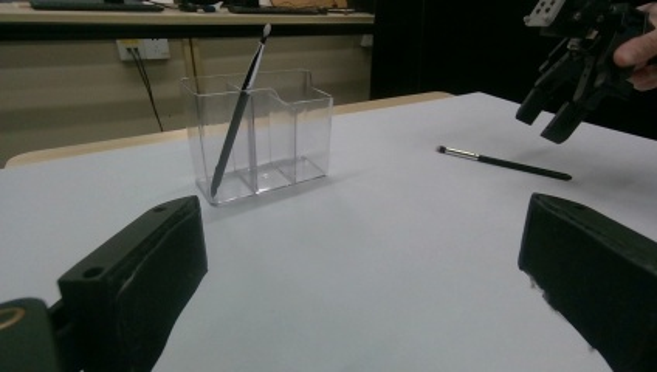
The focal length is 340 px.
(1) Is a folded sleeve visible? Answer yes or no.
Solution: No.
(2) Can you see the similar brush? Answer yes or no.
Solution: Yes.
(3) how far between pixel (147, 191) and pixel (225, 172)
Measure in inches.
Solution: 3.5 in.
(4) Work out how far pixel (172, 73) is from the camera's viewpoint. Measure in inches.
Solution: 54.2 in.
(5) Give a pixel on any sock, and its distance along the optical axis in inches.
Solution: No sock in view, so I can't say.
